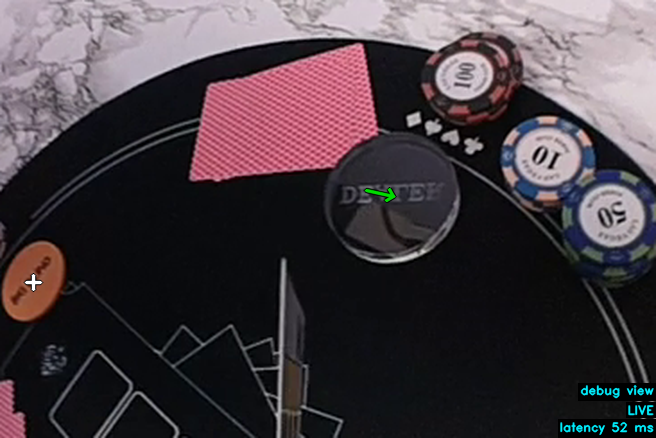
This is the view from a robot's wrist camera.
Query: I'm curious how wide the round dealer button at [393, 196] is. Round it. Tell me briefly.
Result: It measures about 0.06 meters.
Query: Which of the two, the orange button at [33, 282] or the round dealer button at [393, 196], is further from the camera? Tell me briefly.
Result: The orange button, it's more distant.
